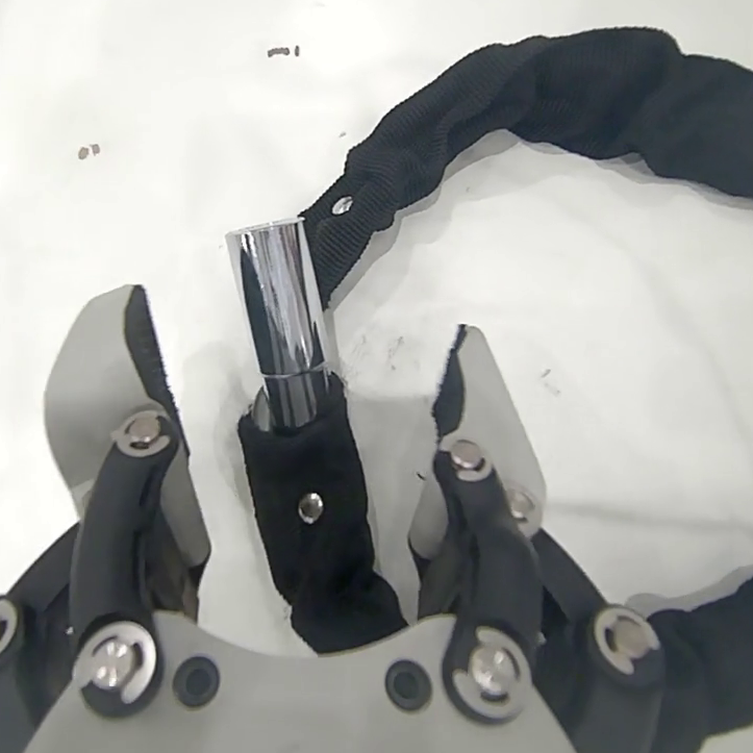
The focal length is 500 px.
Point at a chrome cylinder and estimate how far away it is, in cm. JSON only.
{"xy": [272, 256], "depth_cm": 11.4}
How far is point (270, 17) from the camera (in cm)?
18.0
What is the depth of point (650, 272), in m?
0.129
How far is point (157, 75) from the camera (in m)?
0.187
